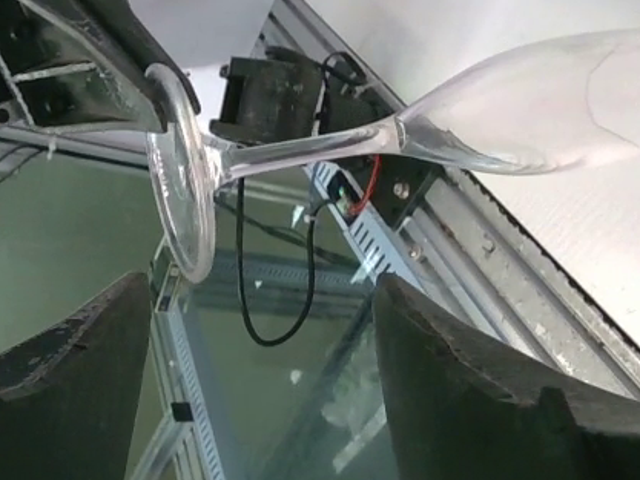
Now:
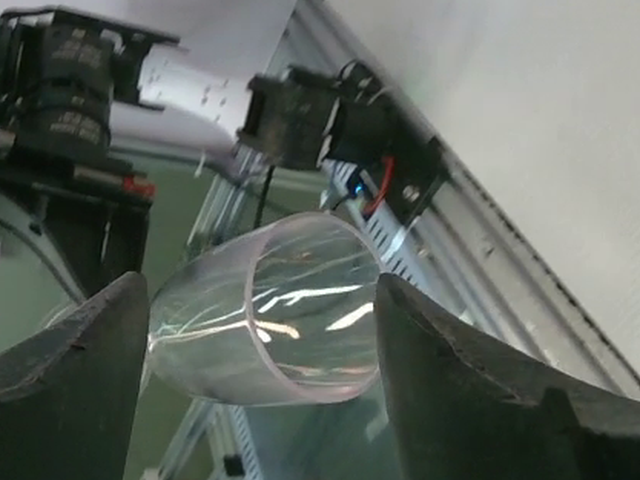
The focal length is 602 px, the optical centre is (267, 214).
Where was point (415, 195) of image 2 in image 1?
[405, 193]
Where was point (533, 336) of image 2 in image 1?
[543, 339]
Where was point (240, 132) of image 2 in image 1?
[215, 124]
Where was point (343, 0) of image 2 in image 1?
out of view
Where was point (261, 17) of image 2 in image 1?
[236, 18]
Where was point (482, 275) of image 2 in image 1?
[482, 275]
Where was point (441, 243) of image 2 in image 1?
[435, 243]
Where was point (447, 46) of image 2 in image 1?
[437, 36]
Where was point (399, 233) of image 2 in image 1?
[387, 236]
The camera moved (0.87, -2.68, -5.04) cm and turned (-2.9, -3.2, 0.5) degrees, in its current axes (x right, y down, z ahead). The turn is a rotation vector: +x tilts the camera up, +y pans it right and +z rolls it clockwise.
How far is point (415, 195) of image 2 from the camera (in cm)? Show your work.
Match in image 1: (405, 193)
Lens distortion: small
With the camera's turn undone = (405, 193) rotated by (2.9, 3.2, -0.5) degrees = (441, 160)
Parallax in y = 160 − 195 = -35 px
Pixels from centre = 160 − 214 = -54 px
Depth = (focal length × move down − pixels from centre × move ahead) / parallax = (602 × (-2.68) − (-54) × (-5.04)) / (-35) = (-1613.36 − 272.16) / (-35) = -1885.52 / (-35) = 53.9 cm
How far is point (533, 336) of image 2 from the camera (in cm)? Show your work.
Match in image 1: (543, 339)
Lens distortion: small
With the camera's turn undone = (543, 339) rotated by (2.9, 3.2, -0.5) degrees = (583, 308)
Parallax in x = 583 − 533 = 50 px
Pixels from centre = 583 − 267 = 316 px
Depth = (focal length × move right − pixels from centre × move ahead) / parallax = (602 × 0.87 − 316 × (-5.04)) / 50 = (523.74 − (-1592.64)) / 50 = 2116.38 / 50 = 42.3 cm
